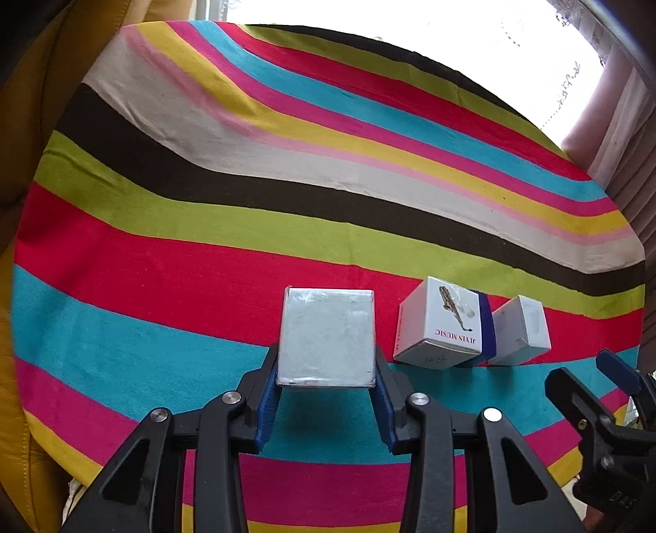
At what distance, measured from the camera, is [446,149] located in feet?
1.05

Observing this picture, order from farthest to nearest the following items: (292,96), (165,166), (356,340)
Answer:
(292,96), (165,166), (356,340)

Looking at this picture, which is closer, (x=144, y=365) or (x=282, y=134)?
(x=144, y=365)

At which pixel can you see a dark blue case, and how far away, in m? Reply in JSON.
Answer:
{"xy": [487, 328], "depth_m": 0.141}

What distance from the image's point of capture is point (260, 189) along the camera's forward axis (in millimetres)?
206

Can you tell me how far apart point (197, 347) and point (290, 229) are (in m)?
0.11

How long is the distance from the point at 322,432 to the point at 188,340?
9.3cm

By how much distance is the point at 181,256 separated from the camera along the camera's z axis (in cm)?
16.0

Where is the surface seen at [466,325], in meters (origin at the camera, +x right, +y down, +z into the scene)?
(0.078, 0.023, 0.122)

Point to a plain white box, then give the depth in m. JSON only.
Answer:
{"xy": [327, 338], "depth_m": 0.103}

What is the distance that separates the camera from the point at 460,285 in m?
0.19

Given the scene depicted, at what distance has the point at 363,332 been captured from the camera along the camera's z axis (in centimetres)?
10.4

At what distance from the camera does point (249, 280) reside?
160mm

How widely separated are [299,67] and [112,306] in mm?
401

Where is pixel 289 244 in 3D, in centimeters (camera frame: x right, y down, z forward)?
(-2.5, -2.9, 18.1)

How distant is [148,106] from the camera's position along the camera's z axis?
14.5 cm

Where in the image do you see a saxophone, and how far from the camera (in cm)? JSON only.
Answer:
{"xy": [439, 324], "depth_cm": 12.0}

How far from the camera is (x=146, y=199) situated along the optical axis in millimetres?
171

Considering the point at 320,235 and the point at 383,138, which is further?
the point at 383,138

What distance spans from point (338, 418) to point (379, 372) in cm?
5.2
